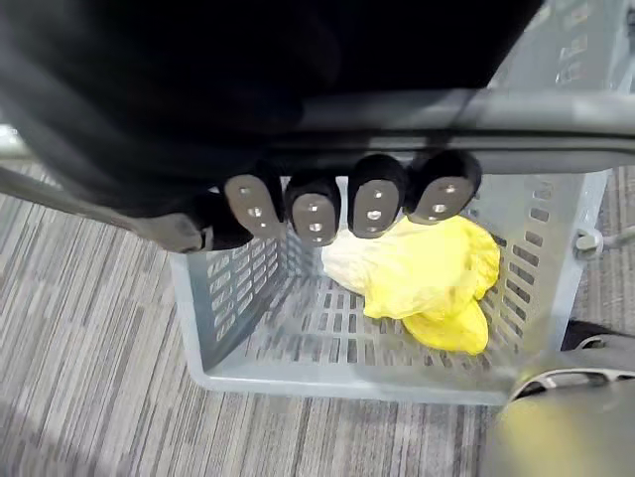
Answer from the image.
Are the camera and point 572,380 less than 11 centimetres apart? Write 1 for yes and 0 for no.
0

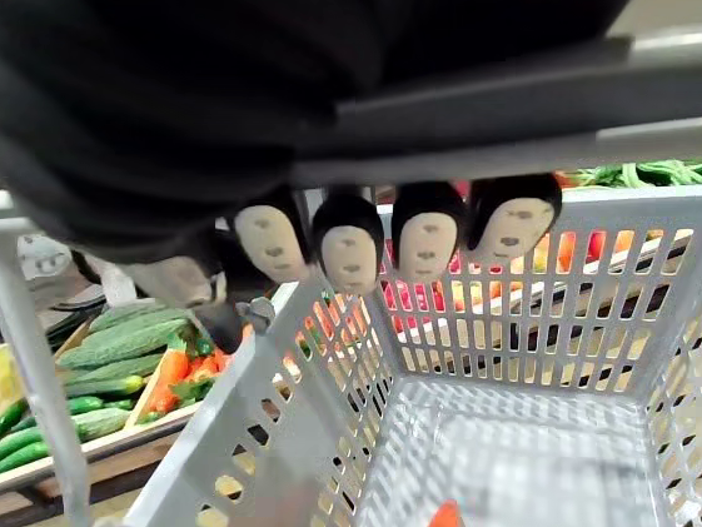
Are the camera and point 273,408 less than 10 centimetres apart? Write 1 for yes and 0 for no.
0

